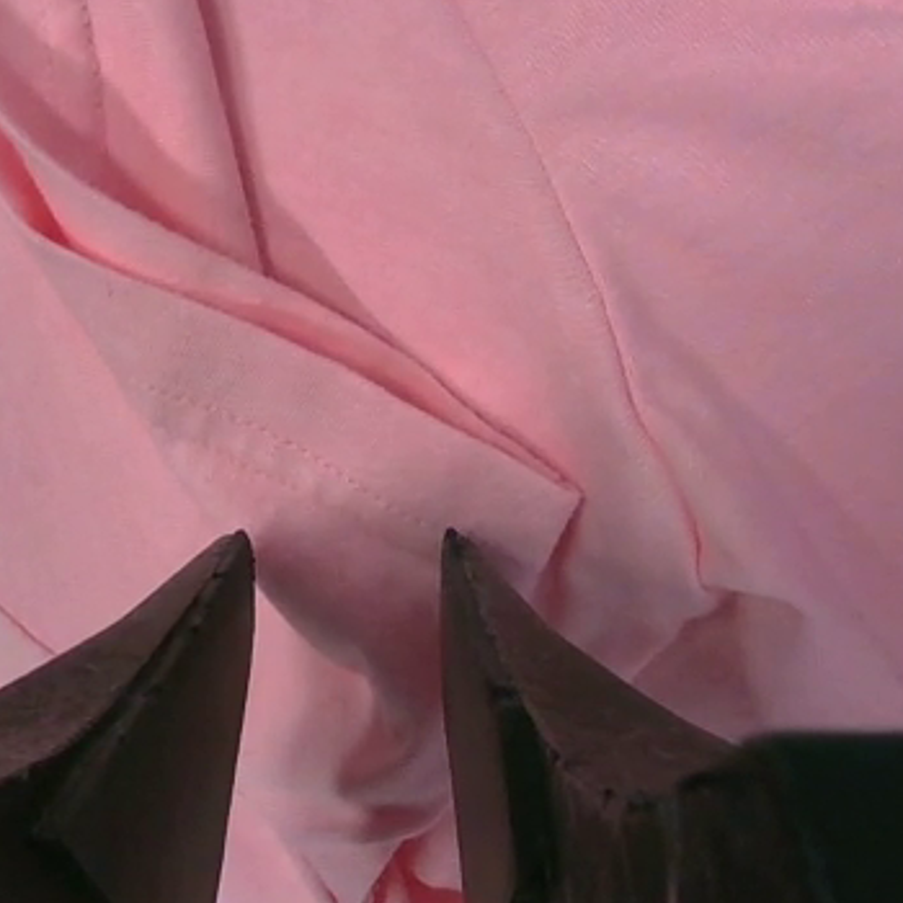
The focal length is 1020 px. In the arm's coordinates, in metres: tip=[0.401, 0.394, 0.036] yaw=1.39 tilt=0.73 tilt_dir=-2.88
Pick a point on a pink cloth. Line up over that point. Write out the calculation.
Pink cloth: at (63, 199)
Spot straight below the gripper: (353, 551)
Offset right in the image ≈ -0.044 m
Offset up in the image ≈ 0.052 m
Image right, in the arm's axes = (cos(yaw), sin(yaw)) = (cos(1.39), sin(1.39)) = (0.180, 0.984)
Image up, in the arm's axes = (-sin(yaw), cos(yaw)) = (-0.984, 0.180)
Move = offset right × image right + offset up × image up = -0.044 × (0.180, 0.984) + 0.052 × (-0.984, 0.180) = (-0.059, -0.034) m
New position = tip + move = (0.401, 0.394) + (-0.059, -0.034) = (0.342, 0.360) m
Distance to move = √((-0.059)² + (-0.034)²) = 0.068 m
Lined up to begin with (within 0.02 m)? 0.068 ≥ 0.02, so no
